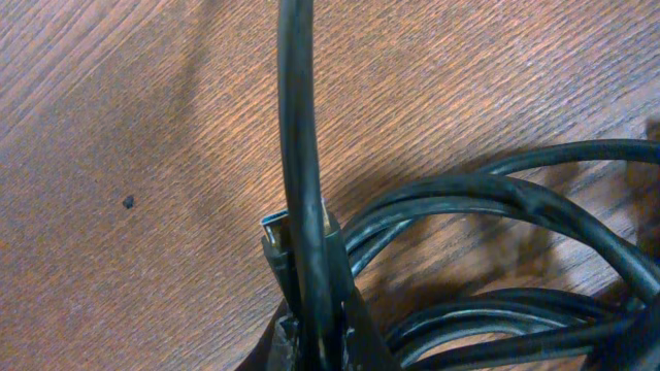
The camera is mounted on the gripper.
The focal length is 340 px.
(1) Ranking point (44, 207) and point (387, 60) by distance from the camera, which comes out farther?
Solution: point (44, 207)
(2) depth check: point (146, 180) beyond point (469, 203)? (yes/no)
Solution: yes
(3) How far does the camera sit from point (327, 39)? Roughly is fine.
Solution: about 122 millimetres
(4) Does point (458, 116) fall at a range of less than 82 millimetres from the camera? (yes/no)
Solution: no
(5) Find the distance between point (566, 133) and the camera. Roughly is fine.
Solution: about 106 millimetres
